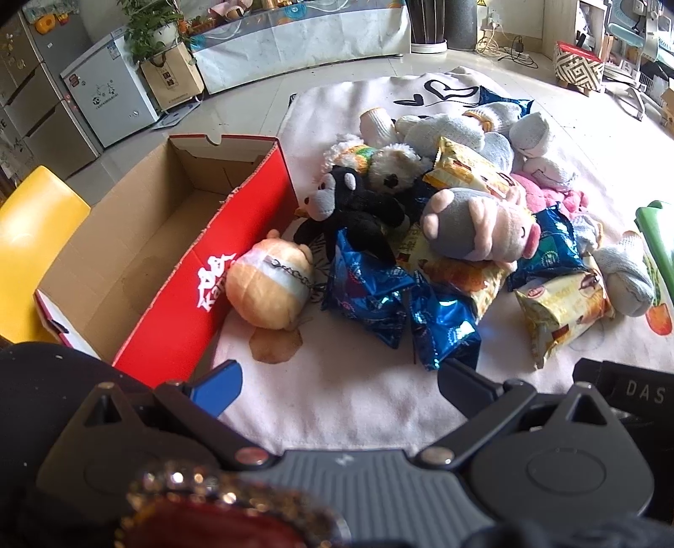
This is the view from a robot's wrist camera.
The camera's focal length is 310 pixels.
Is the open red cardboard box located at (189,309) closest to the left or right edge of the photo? left
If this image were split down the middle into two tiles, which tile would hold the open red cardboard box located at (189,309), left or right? left
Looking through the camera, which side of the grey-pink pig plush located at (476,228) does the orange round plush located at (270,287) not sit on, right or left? right
